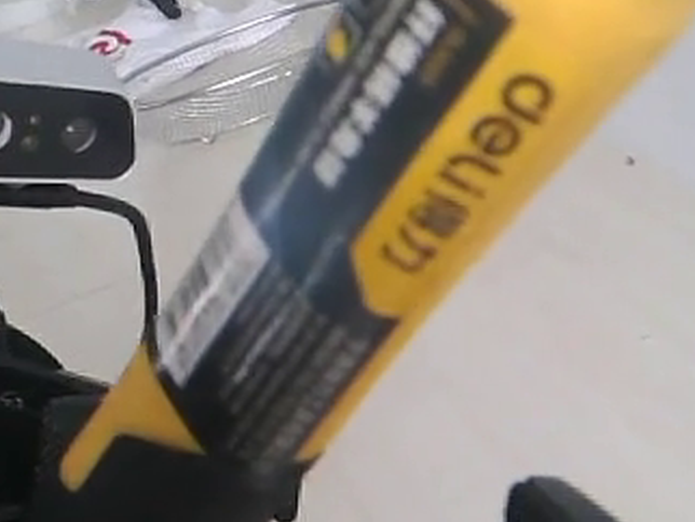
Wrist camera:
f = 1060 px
From where this photo was taken, how far away is the yellow-and-black handle at (396, 234) (meters)? Round it. ~0.10 m
Work out how far the spot at pixel (467, 240) is from the camera's viewpoint. In meters, please. Round it. ~0.11 m
Figure out whether the spot at pixel (495, 477) or the spot at pixel (197, 72) is nearer the camera. the spot at pixel (495, 477)
